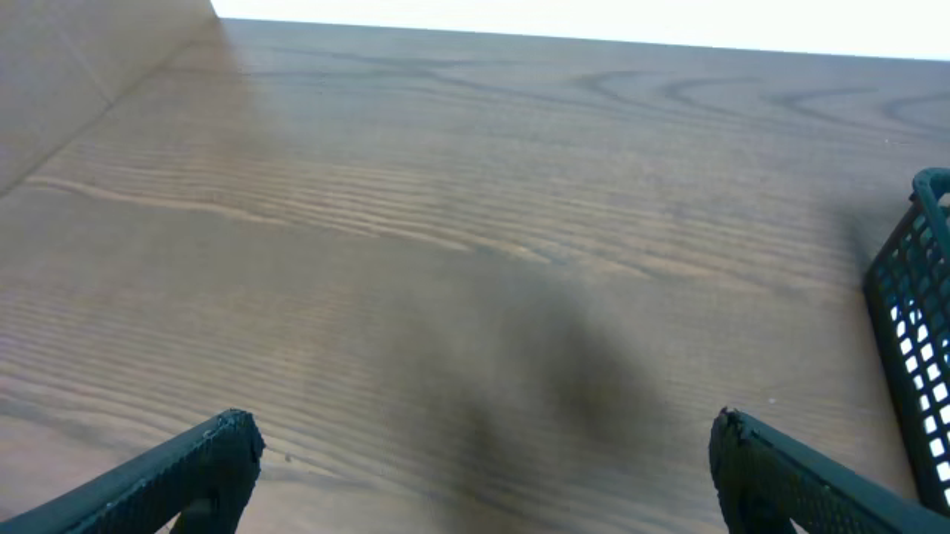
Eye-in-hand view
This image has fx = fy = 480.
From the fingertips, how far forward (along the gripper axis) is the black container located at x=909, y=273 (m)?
About 0.186 m.
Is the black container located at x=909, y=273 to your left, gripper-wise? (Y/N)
N
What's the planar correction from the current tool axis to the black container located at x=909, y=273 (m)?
Right by 0.258 m, then down by 0.057 m.
